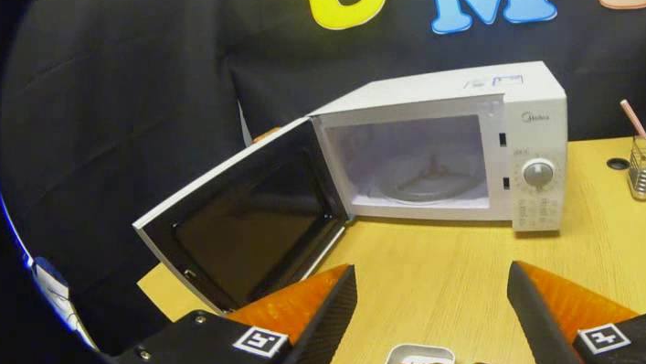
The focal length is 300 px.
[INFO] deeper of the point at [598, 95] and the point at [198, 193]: the point at [598, 95]
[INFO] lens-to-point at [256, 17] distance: 0.98 m
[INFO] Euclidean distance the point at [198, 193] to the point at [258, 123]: 0.91 m
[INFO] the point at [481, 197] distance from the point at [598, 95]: 0.49 m
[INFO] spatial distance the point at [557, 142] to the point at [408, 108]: 0.20 m
